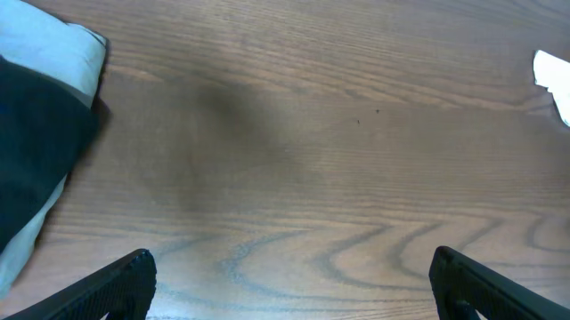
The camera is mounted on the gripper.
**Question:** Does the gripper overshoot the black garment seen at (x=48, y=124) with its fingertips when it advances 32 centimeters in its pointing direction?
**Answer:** yep

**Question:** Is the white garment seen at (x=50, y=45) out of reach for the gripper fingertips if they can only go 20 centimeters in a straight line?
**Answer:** yep

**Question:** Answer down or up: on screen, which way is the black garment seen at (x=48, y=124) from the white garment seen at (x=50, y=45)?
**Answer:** down

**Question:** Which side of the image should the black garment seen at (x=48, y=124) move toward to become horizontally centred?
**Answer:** right

